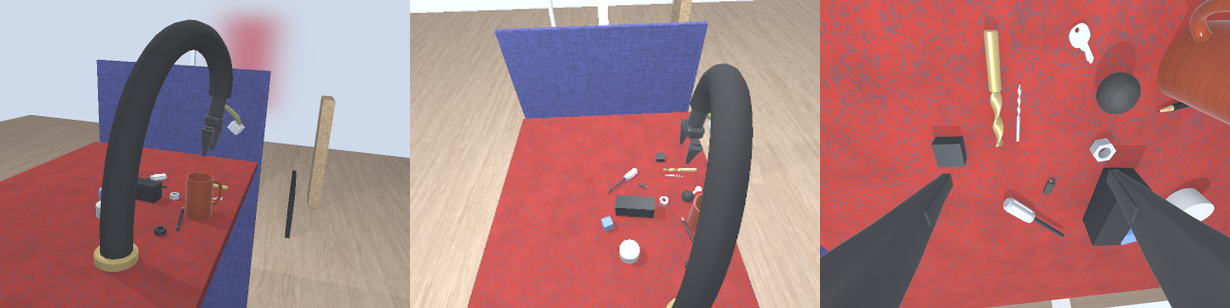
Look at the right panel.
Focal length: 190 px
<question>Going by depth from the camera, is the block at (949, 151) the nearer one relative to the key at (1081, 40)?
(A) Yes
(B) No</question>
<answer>(B) No</answer>
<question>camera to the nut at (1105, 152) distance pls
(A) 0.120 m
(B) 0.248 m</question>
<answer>(B) 0.248 m</answer>
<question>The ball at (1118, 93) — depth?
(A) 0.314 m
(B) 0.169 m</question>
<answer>(B) 0.169 m</answer>
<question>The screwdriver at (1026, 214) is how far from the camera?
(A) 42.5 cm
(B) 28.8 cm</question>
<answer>(B) 28.8 cm</answer>
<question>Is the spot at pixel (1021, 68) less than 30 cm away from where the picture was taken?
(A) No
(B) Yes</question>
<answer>(B) Yes</answer>
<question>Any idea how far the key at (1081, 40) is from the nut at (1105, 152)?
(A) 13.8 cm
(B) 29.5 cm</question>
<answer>(A) 13.8 cm</answer>
